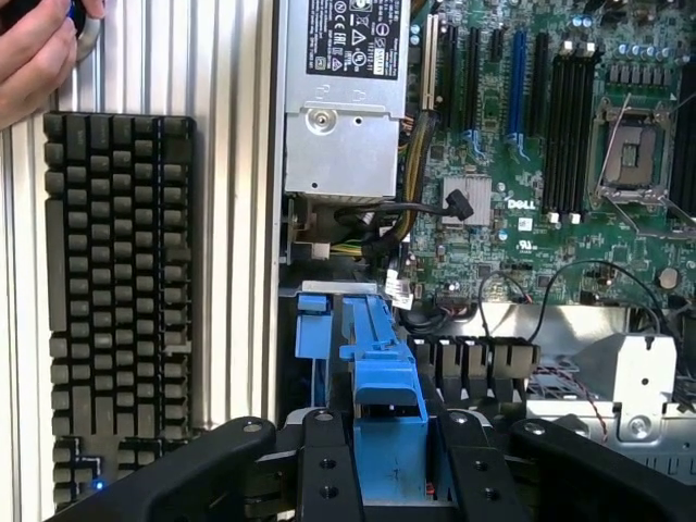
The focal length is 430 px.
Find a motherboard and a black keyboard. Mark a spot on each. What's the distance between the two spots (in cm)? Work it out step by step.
Motherboard: pixel (563, 106), depth ≈ 38.7 cm
Black keyboard: pixel (120, 169), depth ≈ 36.0 cm
Difference in the image plane ≈ 39.5 cm
Depth difference = 38.7 - 36.0 = 2.7 cm
Straight-line distance = √(difference in the image plane² + depth difference²) = √(39.5² + 2.7²) = 39.6 cm
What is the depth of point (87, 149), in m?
0.360
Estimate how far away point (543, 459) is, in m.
0.096
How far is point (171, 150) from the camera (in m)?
0.366
